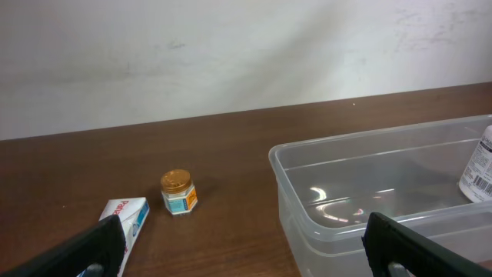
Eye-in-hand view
Is the jar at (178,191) sitting left or right of the bottle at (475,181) in the photo?
A) right B) left
B) left
Is the box at (387,171) left of the robot's gripper in this frame?
A) Yes B) No
B) No
Does a forward translation of 8.1 cm carry the gripper's fingertips past the point level with the jar?
A) No B) Yes
A) No
